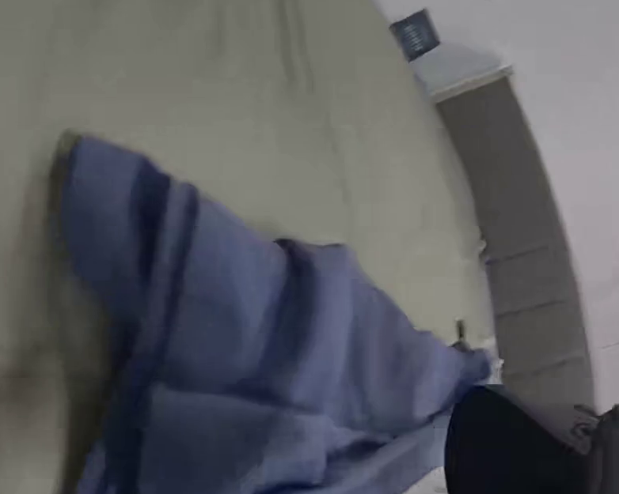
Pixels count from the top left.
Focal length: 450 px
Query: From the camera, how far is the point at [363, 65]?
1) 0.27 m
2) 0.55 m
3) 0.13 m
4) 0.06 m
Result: 2) 0.55 m
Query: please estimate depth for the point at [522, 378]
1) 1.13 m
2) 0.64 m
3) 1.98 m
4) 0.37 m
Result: 1) 1.13 m
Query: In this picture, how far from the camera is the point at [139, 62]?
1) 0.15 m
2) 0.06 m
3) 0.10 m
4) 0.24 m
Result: 1) 0.15 m
